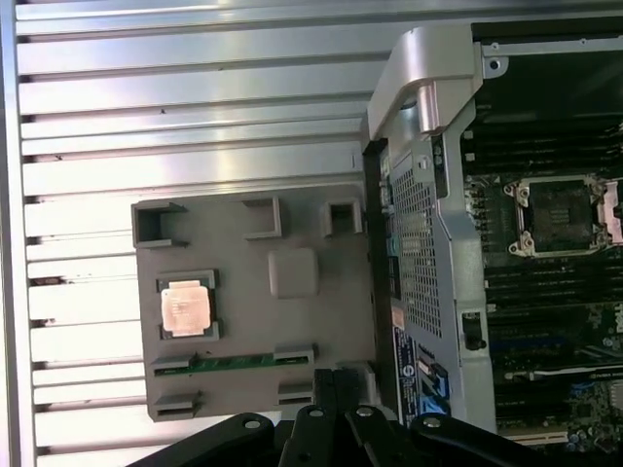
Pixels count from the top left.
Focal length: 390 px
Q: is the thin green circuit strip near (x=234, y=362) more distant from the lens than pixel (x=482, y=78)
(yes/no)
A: Yes.
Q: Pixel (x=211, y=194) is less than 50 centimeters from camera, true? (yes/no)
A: Yes.
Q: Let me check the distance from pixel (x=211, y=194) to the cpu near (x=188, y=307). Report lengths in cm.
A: 11.0
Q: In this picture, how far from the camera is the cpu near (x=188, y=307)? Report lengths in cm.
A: 34.8
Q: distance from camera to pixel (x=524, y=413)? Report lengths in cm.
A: 35.2
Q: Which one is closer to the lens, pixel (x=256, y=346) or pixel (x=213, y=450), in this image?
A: pixel (x=213, y=450)
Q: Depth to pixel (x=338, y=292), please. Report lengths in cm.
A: 36.7
